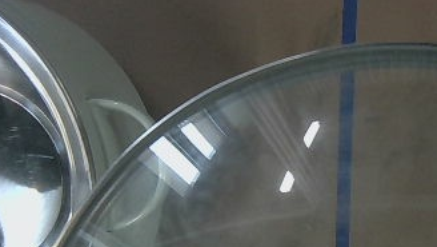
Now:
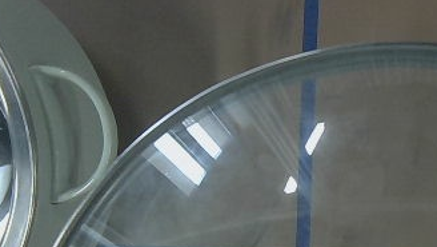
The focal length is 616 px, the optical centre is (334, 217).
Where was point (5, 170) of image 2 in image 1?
[56, 196]
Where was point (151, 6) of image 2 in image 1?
[193, 35]
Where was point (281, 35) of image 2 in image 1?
hidden
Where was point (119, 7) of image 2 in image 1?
[162, 37]
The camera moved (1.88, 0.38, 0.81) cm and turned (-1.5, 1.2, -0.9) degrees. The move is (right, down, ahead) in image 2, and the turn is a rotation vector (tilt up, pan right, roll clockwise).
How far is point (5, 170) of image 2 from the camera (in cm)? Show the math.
Match in image 1: (56, 196)
Lens distortion: small
Corrected for the turn = (56, 196) rotated by (1.5, -1.2, 0.9) degrees = (40, 175)
Parallax in x = 40 - 5 = 35 px
Pixels from centre = 40 - 334 = -294 px
Depth = (focal length * move right - pixels from centre * move ahead) / parallax = (616 * 1.88 - (-294) * 0.81) / 35 = (1158.08 - (-238.14)) / 35 = 1396.22 / 35 = 39.9 cm
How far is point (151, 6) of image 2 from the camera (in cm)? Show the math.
Match in image 1: (193, 35)
Lens distortion: small
Corrected for the turn = (193, 35) rotated by (1.5, -1.2, 0.9) degrees = (181, 14)
Parallax in x = 181 - 151 = 30 px
Pixels from centre = 181 - 334 = -153 px
Depth = (focal length * move right - pixels from centre * move ahead) / parallax = (616 * 1.88 - (-153) * 0.81) / 30 = (1158.08 - (-123.93)) / 30 = 1282.01 / 30 = 42.7 cm
